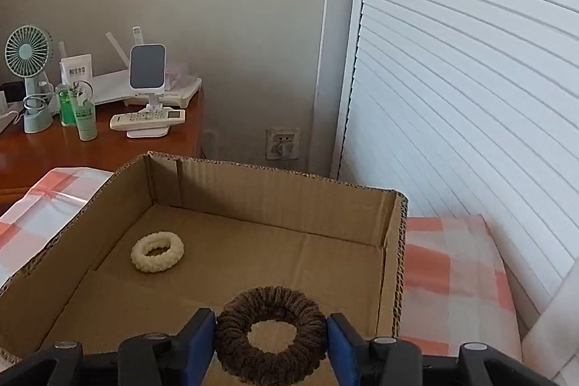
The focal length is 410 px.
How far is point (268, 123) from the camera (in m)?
1.026
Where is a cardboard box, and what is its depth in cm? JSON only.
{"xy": [250, 226], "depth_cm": 40.5}
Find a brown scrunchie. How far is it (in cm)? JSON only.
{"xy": [278, 303], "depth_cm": 14.1}
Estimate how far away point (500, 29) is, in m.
0.373
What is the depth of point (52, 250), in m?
0.284
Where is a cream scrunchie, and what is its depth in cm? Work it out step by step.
Location: (148, 264)
Edge pixels: (132, 260), (183, 243)
Size in pixels = √((183 − 132)² + (260 − 243)²) = 54 px
Actual size ≈ 4.7 cm
Distance from the camera = focal length × actual size ÷ size in pixels = 410 × 4.7 ÷ 54 = 35.7 cm
